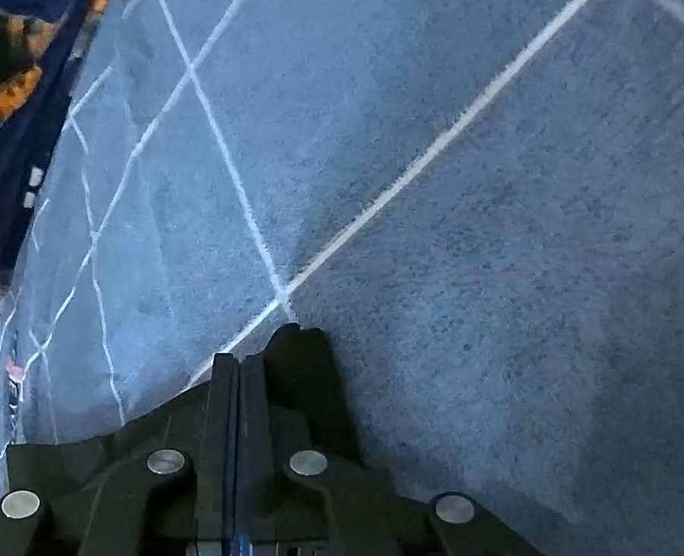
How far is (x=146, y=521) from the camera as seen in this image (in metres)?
0.061

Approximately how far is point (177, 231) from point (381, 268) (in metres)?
0.103

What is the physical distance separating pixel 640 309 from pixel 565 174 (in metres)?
0.031

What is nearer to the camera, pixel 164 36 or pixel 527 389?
pixel 527 389

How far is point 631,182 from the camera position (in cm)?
7.7

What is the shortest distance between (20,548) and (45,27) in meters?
0.398

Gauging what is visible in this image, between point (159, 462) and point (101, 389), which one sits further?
point (101, 389)

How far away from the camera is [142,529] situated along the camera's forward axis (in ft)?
0.191

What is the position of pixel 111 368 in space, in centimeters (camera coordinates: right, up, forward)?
(-11.4, -4.7, 21.4)

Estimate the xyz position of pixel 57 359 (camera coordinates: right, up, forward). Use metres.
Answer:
(-0.193, -0.060, 0.279)

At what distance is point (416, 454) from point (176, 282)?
12.0 cm

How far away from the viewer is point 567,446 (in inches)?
3.15

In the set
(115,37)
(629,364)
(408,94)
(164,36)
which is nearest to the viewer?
(629,364)

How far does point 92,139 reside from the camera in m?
0.275

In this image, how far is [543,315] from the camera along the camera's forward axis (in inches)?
3.45

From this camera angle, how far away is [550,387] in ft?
0.278

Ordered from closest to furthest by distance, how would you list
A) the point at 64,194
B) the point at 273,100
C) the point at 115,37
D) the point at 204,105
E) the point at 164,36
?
the point at 273,100
the point at 204,105
the point at 164,36
the point at 115,37
the point at 64,194

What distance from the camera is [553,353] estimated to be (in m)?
0.085

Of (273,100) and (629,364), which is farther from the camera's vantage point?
(273,100)

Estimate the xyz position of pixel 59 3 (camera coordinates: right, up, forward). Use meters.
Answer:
(-0.221, 0.227, 0.286)

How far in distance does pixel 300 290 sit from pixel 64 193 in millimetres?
271

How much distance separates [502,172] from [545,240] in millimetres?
18

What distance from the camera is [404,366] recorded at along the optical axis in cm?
10.8
